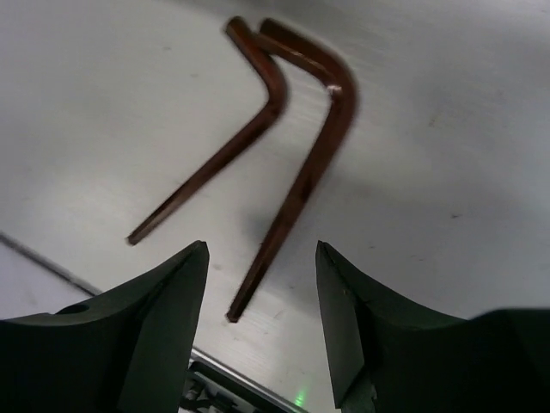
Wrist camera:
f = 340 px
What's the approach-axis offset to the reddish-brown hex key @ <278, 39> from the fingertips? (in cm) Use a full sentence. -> Projected onto the approach axis, the distance from the fingertips to the reddish-brown hex key @ <278, 39> comes to 4.8 cm.
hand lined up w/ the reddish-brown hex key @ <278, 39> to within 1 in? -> no
